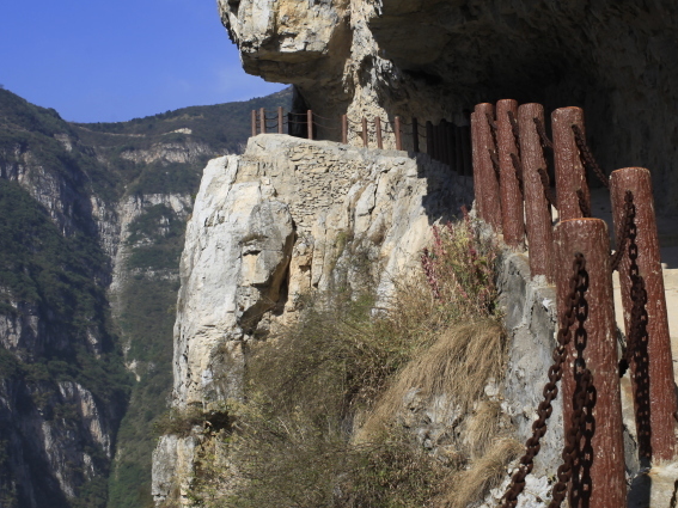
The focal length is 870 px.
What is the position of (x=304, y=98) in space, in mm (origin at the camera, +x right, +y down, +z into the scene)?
(-789, -3582, 19893)

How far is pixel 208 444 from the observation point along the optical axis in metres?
14.3

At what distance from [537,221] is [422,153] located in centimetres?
763

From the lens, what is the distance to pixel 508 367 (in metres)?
4.66

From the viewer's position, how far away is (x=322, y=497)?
5.51 m

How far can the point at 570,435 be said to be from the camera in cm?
236

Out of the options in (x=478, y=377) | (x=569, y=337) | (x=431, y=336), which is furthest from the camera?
(x=431, y=336)

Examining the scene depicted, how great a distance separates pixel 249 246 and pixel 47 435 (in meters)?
64.6

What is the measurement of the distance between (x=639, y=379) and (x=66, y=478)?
2993 inches

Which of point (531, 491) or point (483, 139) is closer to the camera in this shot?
point (531, 491)

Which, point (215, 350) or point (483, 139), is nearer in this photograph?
point (483, 139)

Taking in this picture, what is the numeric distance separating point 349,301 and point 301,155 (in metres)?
7.48

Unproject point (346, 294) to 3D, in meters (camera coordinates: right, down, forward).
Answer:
(0.09, 0.45, 9.70)

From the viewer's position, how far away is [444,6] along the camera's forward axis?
31.0ft

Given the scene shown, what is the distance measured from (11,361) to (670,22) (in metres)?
81.8

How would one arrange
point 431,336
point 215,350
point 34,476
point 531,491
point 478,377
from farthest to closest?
point 34,476 → point 215,350 → point 431,336 → point 478,377 → point 531,491

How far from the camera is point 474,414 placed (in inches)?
186

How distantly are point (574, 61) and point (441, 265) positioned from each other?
378cm

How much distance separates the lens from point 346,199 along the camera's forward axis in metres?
15.7

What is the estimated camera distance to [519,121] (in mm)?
4388

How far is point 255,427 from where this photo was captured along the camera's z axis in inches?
292

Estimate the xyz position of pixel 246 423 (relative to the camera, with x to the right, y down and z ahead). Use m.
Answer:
(-0.82, 1.52, 7.98)

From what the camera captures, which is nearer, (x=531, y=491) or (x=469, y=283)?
(x=531, y=491)
